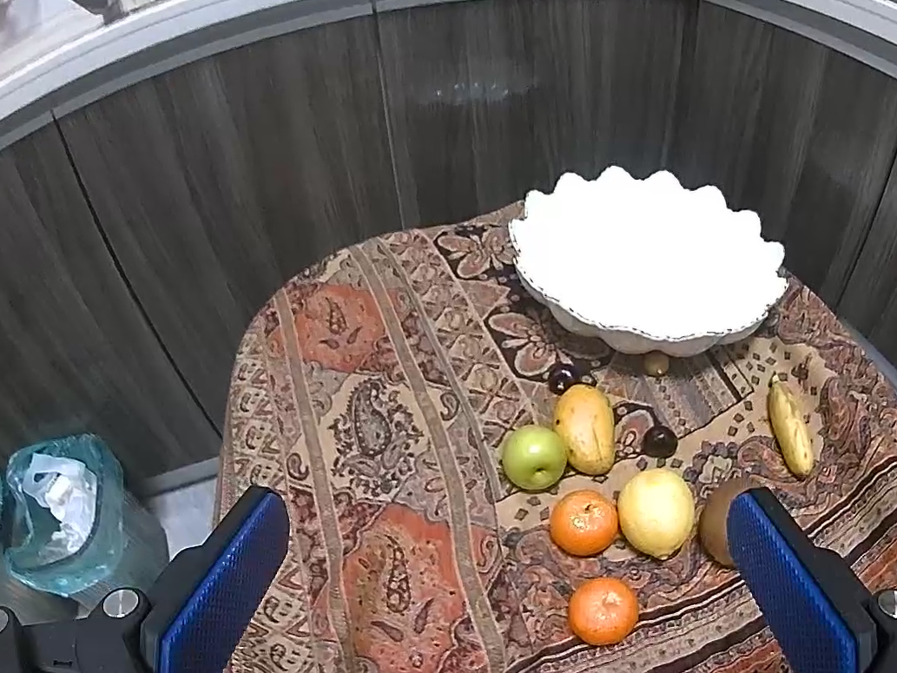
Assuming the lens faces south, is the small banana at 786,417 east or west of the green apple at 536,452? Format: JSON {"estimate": "west"}
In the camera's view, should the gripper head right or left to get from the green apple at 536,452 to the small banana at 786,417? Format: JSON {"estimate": "right"}
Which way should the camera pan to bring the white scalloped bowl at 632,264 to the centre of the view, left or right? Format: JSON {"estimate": "right"}
